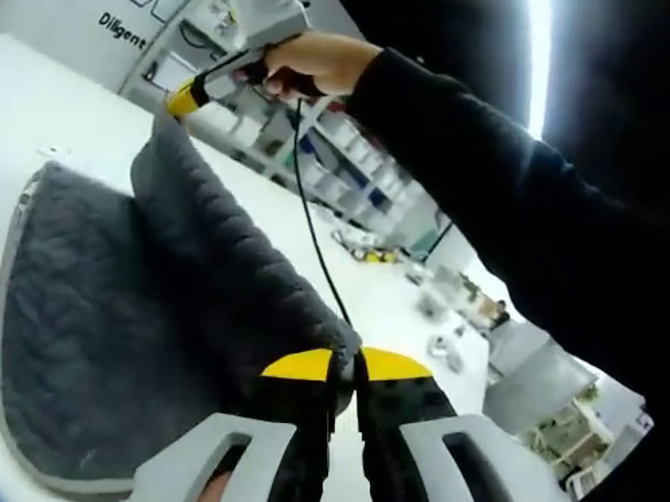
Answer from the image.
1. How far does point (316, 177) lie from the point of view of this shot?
350 centimeters
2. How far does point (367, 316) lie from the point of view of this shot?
62 centimeters
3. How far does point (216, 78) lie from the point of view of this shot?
23 centimeters
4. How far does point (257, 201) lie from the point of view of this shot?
82 centimeters
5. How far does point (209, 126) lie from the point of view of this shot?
225 centimeters
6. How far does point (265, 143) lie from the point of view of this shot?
323 centimeters
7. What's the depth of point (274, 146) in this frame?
325 centimeters
